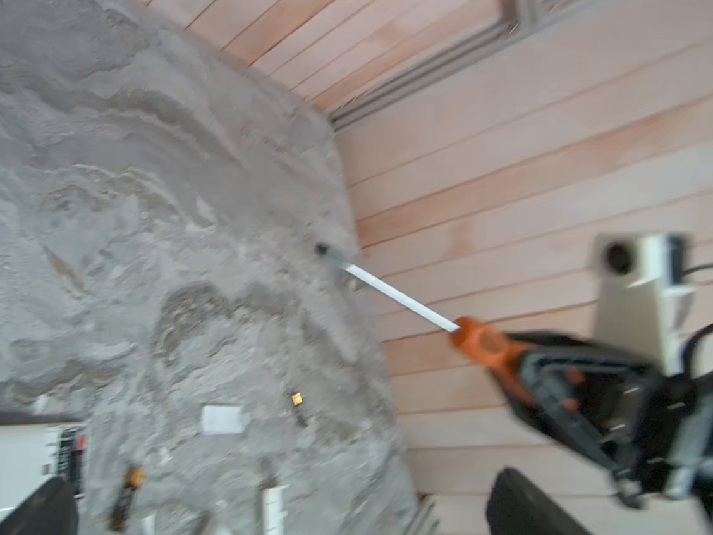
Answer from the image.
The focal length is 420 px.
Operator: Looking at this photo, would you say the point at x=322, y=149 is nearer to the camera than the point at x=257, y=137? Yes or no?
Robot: No
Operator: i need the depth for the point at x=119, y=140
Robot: 37.6 centimetres
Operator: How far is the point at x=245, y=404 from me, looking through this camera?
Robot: 46.0 centimetres
